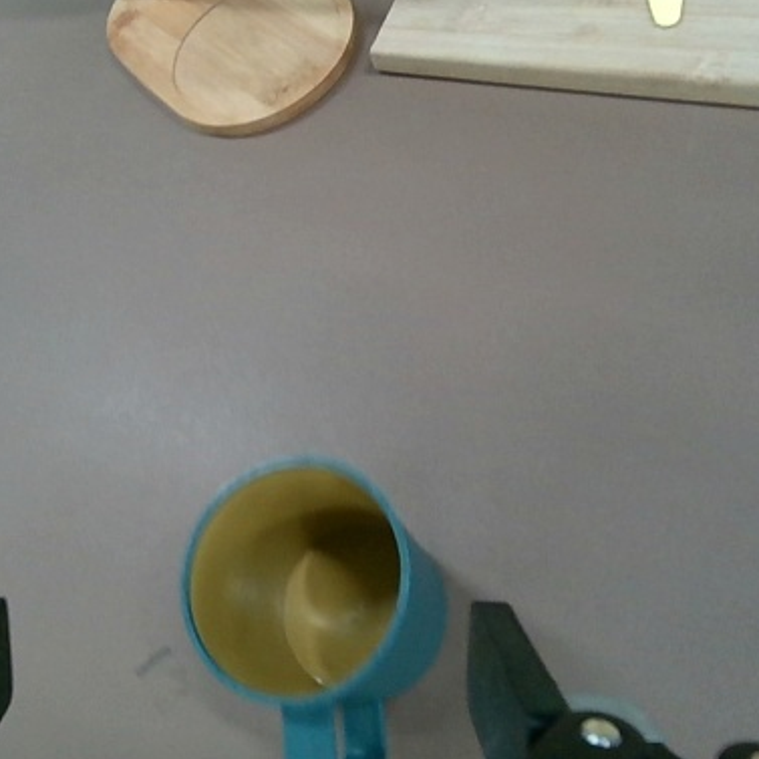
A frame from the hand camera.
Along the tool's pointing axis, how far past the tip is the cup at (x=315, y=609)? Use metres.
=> About 0.184m.
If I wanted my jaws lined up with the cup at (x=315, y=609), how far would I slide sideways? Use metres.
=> Right 0.022m.
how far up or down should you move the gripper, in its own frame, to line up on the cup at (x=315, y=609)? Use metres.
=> Down 0.071m.
